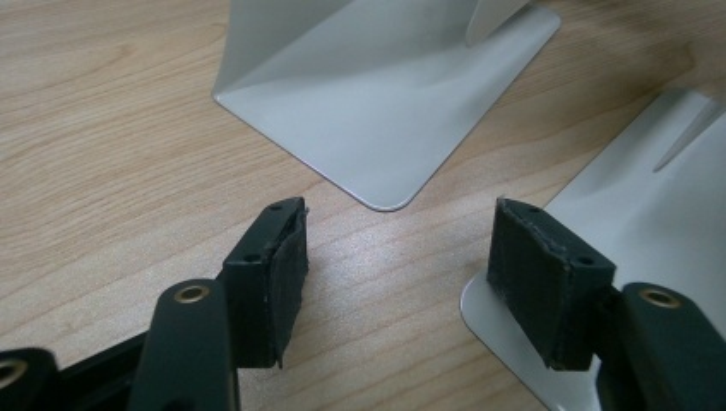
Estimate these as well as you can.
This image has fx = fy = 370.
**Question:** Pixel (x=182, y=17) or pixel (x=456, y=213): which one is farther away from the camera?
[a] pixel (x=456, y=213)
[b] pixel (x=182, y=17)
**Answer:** b

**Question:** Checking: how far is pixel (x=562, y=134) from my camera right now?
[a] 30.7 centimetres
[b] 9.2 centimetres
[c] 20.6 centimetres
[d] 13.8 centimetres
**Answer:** d

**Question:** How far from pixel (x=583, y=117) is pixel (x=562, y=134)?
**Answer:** 1.4 centimetres

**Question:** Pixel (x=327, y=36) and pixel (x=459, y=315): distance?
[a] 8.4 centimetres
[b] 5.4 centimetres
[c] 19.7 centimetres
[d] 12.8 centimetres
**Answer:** d

